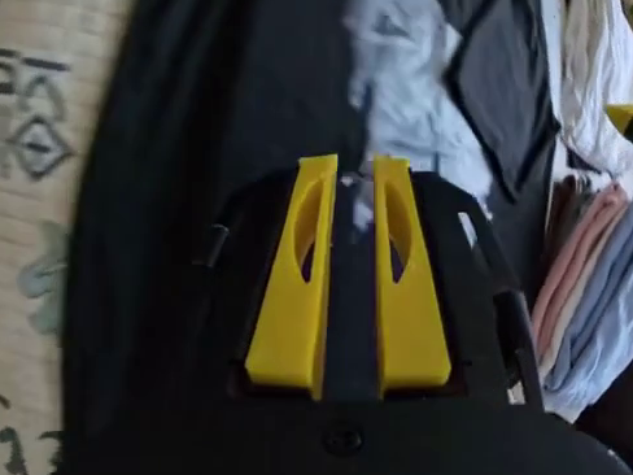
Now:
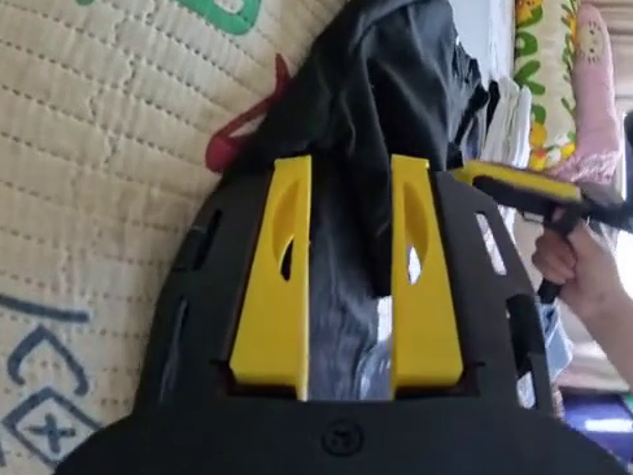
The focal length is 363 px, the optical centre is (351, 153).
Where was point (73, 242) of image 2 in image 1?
[67, 24]
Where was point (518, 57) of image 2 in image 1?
out of view
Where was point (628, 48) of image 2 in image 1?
out of view
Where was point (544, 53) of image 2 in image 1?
out of view
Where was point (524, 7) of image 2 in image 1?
out of view
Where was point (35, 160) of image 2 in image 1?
out of view
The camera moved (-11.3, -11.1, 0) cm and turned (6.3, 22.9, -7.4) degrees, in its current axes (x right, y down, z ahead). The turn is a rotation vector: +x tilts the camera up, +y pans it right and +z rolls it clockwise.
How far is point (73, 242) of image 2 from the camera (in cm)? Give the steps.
Match in image 1: (67, 24)
Lens distortion: too large to triangulate
Depth by eye ≈ 9.6 cm
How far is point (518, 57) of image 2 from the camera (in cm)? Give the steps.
Match in image 1: out of view, so can't triangulate
Depth by eye ≈ 138.4 cm
